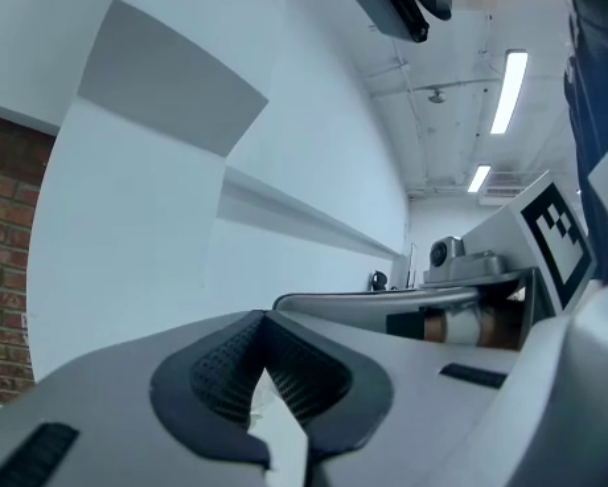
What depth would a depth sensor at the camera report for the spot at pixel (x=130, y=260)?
31.8cm
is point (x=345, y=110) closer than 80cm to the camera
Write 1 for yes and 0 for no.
0
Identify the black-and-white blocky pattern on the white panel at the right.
A square fiducial marker
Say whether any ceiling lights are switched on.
Yes, they are lit.
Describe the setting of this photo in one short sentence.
It is an indoor room with white walls, a high white ceiling and some brickwork.
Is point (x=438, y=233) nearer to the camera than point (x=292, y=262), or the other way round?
point (x=292, y=262)
